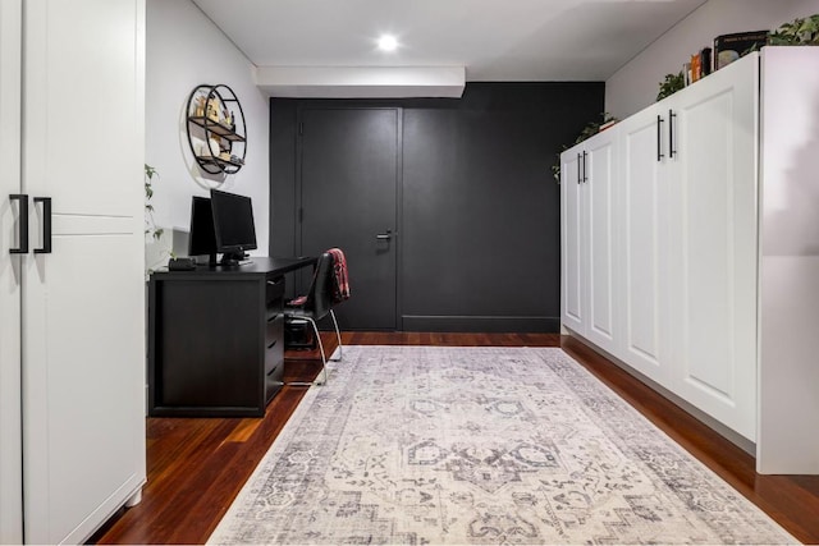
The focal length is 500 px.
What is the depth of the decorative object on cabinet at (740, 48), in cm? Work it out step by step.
Endpoints: (712, 59), (769, 30)
Physical span ≈ 29.6 cm
Apparent span = sqrt((769 - 712)^2 + (59 - 30)^2) = 64 px
Depth = focal length * physical span / apparent span = 500 * 29.6 / 64 = 231.2 cm
